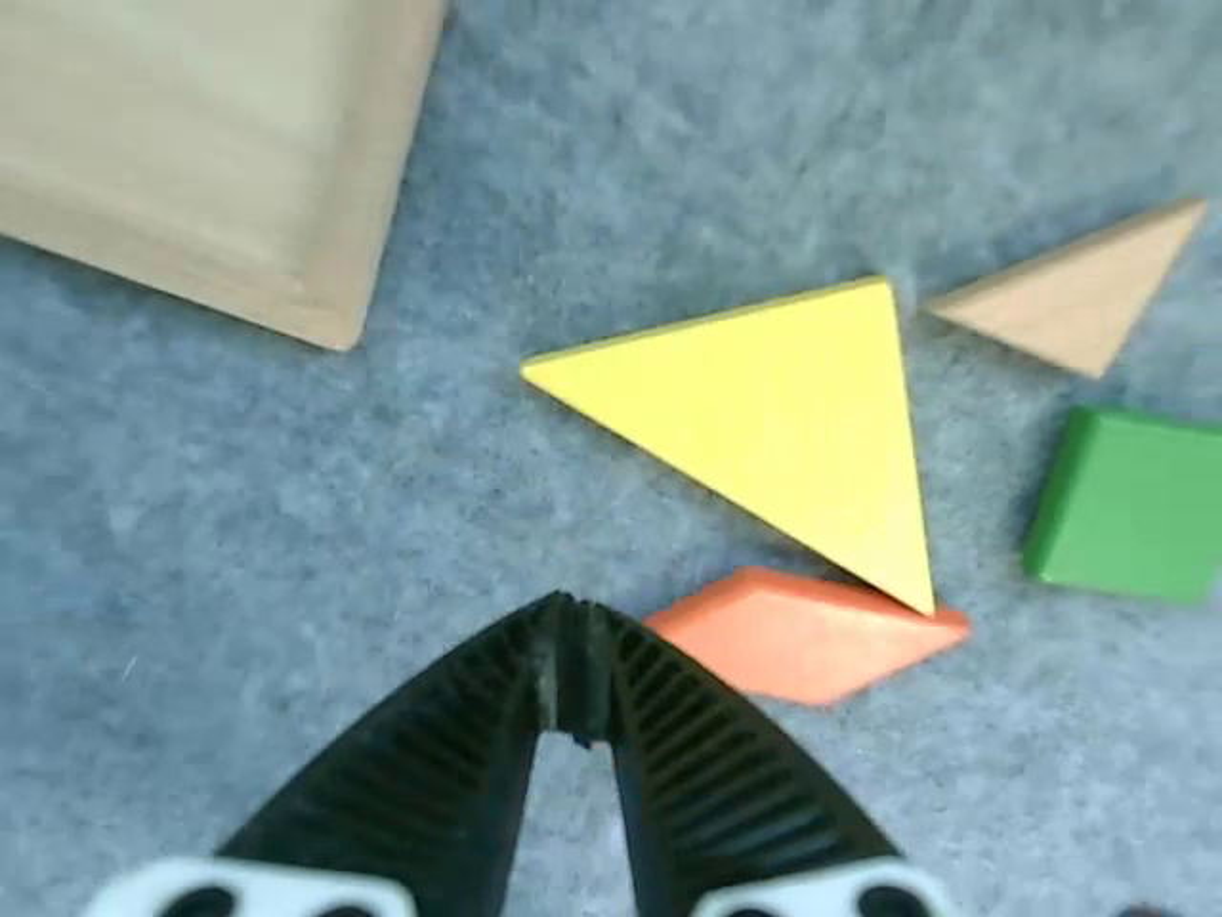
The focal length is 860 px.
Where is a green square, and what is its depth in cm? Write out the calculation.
Location: (1131, 505)
Opposite edges: (1116, 592), (1144, 415)
Span in the image = √((1144 - 1116)² + (592 - 415)²) = 179 px
Physical span ≈ 3.6 cm
Distance = focal length × physical span / span in the image = 860 × 3.6 / 179 = 17.3 cm
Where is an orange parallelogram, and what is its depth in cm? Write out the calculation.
Location: (802, 637)
Opposite edges: (657, 612), (920, 662)
Span in the image = √((920 - 657)² + (662 - 612)²) = 268 px
Physical span ≈ 5.5 cm
Distance = focal length × physical span / span in the image = 860 × 5.5 / 268 = 17.6 cm
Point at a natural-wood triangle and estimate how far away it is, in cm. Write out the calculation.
Location: (1074, 295)
Opposite edges: (1062, 247), (1110, 364)
Span in the image = √((1110 - 1062)² + (364 - 247)²) = 126 px
Physical span ≈ 2.3 cm
Distance = focal length × physical span / span in the image = 860 × 2.3 / 126 = 15.7 cm
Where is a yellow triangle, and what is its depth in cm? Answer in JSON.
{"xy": [774, 430], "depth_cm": 16.0}
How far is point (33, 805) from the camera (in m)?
0.204
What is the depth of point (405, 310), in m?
0.163
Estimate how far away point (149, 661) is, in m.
0.190
